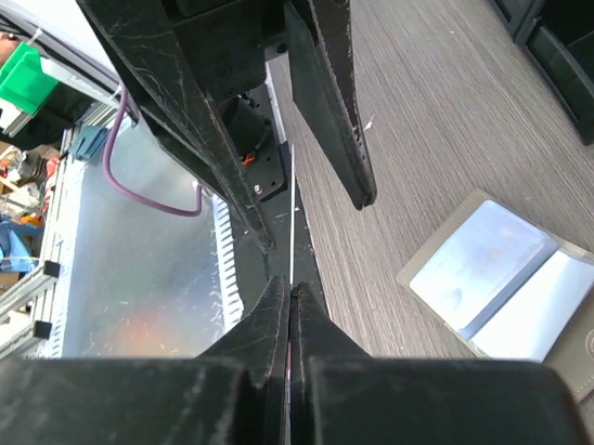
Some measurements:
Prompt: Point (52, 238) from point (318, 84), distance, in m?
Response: 0.828

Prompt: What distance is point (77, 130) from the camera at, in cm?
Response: 97.3

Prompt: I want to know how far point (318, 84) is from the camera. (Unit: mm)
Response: 167

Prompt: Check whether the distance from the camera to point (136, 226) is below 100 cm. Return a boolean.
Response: true

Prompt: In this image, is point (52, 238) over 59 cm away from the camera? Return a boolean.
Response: true

